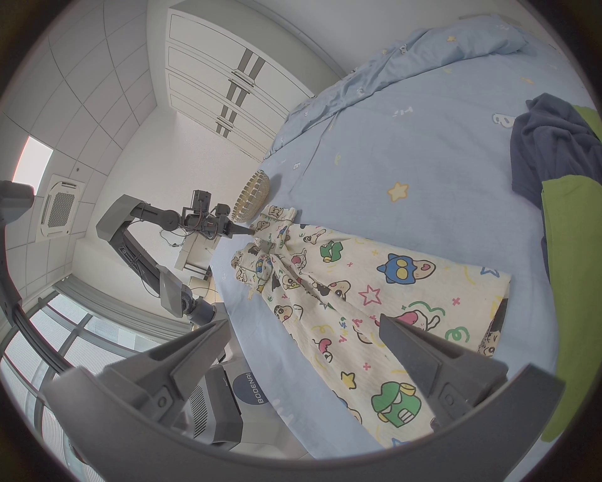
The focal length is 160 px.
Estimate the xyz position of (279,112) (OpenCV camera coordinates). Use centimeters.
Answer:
(-19.8, -121.5, 128.0)

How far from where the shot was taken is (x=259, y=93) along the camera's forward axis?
43.86 inches

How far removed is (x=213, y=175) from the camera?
2842 mm

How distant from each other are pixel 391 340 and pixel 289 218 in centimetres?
36.2

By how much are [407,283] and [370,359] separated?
0.290 ft

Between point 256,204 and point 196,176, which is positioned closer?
point 256,204

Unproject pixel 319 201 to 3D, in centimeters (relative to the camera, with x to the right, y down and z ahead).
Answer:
(4.4, -9.2, 37.2)

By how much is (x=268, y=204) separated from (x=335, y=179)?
33.2cm

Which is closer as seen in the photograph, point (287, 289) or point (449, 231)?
point (449, 231)

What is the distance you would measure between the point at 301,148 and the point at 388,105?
402mm

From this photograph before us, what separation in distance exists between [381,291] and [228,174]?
11.552 feet

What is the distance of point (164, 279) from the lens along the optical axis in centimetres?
35.1

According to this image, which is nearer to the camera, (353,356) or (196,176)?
(353,356)

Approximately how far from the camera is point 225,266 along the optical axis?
74.6 cm

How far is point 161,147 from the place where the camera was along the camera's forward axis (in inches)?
86.38

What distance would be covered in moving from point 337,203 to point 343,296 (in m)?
0.19

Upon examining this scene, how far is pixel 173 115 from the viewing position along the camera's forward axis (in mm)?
2132

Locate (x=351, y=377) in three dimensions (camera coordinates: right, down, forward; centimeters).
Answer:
(5.5, 14.6, 13.8)

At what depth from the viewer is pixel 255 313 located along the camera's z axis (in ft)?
1.23

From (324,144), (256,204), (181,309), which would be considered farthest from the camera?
(256,204)

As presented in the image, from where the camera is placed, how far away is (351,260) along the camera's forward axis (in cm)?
21.6

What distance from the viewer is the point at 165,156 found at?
227.7 centimetres

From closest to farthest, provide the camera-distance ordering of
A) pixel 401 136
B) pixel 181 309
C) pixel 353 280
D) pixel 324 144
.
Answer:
pixel 353 280
pixel 401 136
pixel 181 309
pixel 324 144
